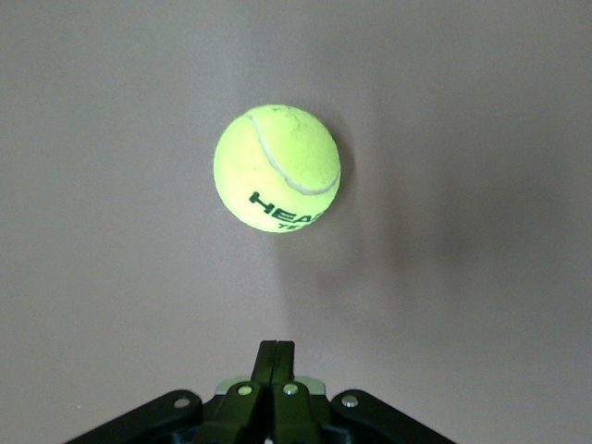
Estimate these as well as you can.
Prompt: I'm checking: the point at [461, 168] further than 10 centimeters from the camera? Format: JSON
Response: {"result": true}

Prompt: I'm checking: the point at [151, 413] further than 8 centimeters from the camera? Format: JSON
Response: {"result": true}

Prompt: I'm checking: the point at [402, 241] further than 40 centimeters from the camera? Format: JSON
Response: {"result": false}

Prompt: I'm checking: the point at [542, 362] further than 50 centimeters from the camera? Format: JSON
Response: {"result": false}

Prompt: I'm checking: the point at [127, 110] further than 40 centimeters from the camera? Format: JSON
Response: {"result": false}

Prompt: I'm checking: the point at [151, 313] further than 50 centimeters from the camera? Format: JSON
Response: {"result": false}

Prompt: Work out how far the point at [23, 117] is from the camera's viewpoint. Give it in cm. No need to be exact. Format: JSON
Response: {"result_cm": 23}

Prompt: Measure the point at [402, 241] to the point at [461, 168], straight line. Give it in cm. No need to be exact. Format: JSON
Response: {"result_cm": 5}

